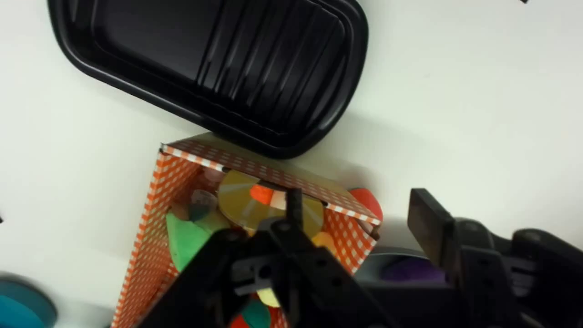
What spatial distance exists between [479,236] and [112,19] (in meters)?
0.33

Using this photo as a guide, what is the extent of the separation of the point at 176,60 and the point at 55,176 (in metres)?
0.20

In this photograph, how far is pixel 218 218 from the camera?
29.4cm

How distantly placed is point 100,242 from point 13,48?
22.9 centimetres

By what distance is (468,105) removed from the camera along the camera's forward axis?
31.3 cm

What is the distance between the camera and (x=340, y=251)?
0.29m

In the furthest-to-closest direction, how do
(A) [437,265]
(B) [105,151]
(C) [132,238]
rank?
(C) [132,238], (B) [105,151], (A) [437,265]

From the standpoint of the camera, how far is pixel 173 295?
0.294ft

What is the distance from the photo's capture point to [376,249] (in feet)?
1.26

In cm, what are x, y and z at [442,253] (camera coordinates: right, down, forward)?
(6.0, 3.5, 13.4)

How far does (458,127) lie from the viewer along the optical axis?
32.3 centimetres

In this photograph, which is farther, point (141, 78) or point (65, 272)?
point (65, 272)

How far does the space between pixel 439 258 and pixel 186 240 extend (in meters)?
0.21

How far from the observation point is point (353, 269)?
10.77 inches

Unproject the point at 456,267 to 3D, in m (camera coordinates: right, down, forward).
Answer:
(0.050, 0.032, 0.104)

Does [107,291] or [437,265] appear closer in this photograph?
[437,265]

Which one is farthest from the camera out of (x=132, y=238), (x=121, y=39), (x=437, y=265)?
(x=132, y=238)

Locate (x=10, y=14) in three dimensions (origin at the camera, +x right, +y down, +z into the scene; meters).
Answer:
(-0.252, -0.135, 0.298)

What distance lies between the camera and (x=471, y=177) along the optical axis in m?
0.35

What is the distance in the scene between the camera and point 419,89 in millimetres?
309

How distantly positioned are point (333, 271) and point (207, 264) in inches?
1.52

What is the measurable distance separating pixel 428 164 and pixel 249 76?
0.20 m

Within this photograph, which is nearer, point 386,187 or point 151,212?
point 151,212
